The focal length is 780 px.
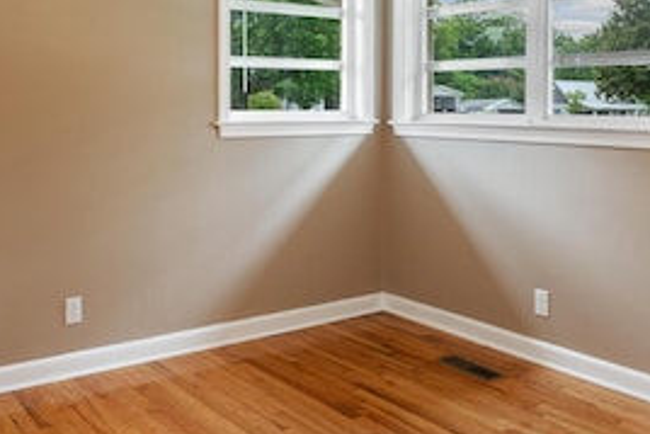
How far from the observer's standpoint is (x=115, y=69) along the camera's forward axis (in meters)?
3.63

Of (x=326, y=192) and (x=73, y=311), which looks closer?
(x=73, y=311)

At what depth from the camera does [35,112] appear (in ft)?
11.3

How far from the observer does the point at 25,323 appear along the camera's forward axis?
3543 mm

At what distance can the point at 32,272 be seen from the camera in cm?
353

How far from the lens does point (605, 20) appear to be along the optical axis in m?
3.48

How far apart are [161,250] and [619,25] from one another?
2.41 metres

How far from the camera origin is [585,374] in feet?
12.0

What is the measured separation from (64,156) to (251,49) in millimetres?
1168

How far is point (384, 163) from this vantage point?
4667 millimetres

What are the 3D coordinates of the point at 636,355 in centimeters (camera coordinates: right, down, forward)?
(135, 58, 347)

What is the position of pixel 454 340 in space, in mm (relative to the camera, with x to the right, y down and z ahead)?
(682, 636, 4215)

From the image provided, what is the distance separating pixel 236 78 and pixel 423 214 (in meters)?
1.30

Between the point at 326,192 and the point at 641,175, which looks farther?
the point at 326,192

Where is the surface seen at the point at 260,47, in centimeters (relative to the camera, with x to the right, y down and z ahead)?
(-35, -93, 418)

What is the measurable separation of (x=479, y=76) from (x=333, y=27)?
35.9 inches

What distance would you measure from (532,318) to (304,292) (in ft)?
4.12

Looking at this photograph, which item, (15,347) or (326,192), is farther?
(326,192)

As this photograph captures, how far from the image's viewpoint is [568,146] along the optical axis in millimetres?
3611

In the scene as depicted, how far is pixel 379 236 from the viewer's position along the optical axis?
4733mm

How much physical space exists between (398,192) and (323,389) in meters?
1.44
